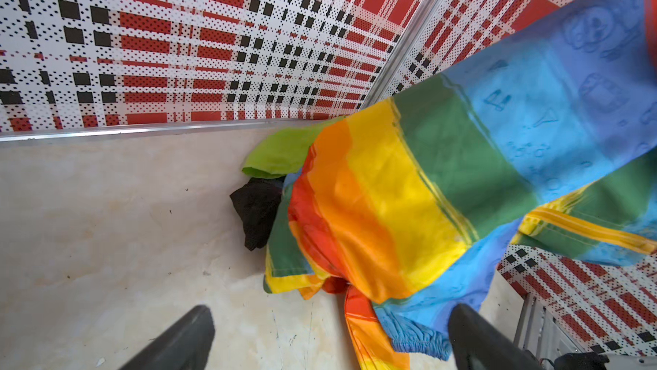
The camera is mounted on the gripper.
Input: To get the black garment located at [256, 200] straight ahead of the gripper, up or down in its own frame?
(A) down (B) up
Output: A
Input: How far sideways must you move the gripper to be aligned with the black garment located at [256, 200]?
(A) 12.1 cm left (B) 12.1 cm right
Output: A
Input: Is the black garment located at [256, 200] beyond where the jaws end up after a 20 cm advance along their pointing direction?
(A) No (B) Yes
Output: B
